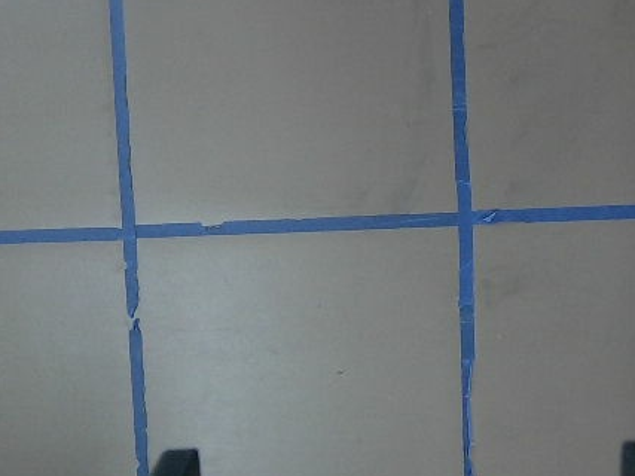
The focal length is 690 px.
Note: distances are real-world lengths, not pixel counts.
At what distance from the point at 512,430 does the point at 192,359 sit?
23.6 cm

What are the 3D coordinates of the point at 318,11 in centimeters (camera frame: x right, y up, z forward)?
(0.1, 15.8, 47.8)

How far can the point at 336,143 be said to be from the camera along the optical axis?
486 millimetres

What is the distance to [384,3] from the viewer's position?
47.1 cm

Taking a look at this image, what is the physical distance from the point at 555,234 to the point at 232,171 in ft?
0.760

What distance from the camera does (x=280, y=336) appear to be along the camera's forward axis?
1.657ft

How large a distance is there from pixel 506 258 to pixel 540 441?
5.26 inches

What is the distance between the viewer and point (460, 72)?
1.541 ft

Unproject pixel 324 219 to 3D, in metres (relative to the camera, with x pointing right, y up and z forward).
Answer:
(0.005, 0.013, 0.492)

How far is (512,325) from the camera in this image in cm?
48.4

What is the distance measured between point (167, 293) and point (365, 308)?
14.5cm

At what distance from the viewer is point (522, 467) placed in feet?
1.618

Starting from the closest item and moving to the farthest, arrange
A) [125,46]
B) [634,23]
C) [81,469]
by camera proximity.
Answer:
[634,23] → [125,46] → [81,469]

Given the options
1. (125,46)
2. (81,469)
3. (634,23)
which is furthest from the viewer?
(81,469)

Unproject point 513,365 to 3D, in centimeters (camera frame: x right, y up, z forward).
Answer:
(13.9, -9.0, 48.7)

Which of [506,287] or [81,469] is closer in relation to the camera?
[506,287]

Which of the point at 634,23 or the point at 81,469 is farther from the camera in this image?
the point at 81,469

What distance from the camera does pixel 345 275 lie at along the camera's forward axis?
0.495 metres

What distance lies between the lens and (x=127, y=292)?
1.691 feet

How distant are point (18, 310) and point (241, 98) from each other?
229mm

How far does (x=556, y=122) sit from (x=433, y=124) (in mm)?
85

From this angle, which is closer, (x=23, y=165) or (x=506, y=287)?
(x=506, y=287)

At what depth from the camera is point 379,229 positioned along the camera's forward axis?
1.602ft
